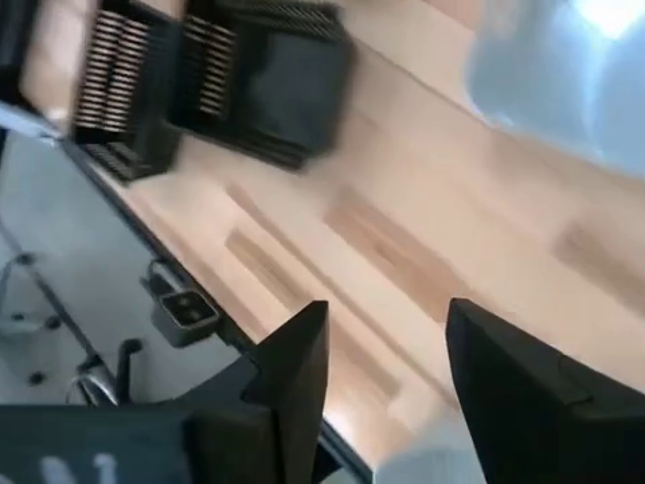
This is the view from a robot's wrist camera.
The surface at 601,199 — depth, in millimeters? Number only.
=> 256
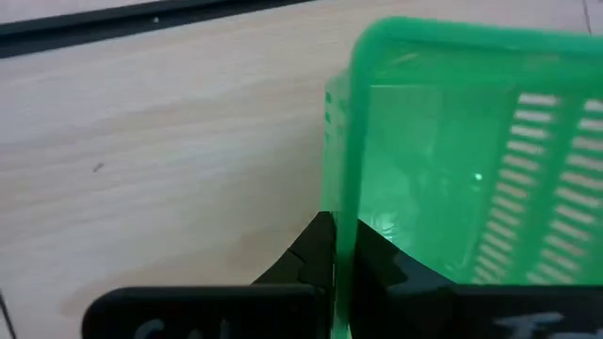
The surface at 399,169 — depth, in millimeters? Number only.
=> 153
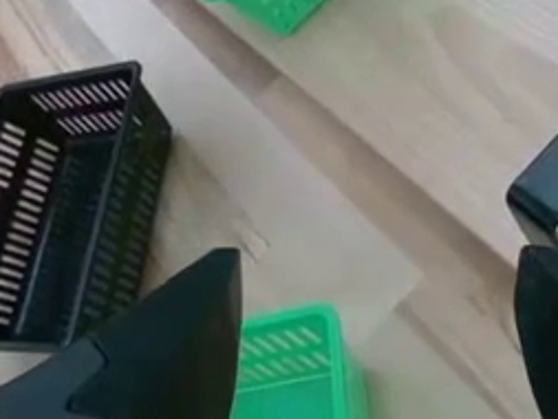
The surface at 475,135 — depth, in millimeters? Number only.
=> 282
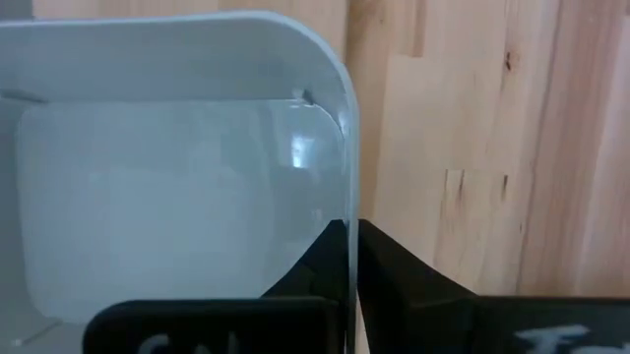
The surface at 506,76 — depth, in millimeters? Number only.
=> 194
